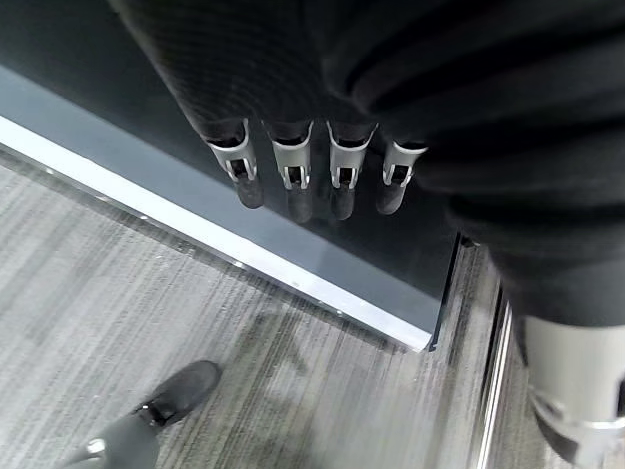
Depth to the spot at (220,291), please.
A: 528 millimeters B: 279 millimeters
A
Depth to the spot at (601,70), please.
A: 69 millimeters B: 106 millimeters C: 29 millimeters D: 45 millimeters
D
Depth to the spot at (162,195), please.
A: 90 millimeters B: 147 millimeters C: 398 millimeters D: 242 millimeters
C
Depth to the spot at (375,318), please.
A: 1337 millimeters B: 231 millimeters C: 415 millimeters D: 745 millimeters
C
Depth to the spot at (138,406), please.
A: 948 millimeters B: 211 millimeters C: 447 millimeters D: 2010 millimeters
C
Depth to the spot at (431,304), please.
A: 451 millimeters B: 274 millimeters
A
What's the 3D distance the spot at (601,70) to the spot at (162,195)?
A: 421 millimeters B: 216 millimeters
A
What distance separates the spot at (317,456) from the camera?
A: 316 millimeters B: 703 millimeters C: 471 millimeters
C
